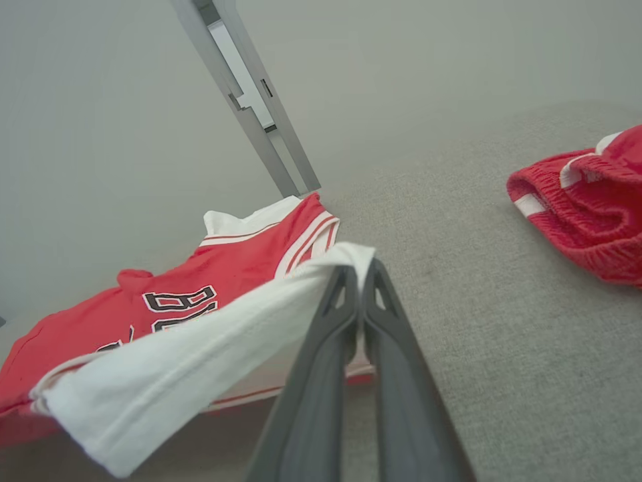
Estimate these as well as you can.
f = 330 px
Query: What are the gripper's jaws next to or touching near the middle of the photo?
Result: They are at the end of a white part of a garment.
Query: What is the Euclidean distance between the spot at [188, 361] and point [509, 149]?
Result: 13.7 inches.
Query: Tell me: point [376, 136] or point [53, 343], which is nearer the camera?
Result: Point [53, 343].
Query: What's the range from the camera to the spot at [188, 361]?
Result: 4.3 inches.
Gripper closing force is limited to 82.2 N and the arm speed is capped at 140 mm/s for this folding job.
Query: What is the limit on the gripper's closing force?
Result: The gripper's closing force is limited to 82.2 N.
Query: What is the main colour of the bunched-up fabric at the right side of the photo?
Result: It is mainly red.
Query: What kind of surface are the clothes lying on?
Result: A plain grey surface.
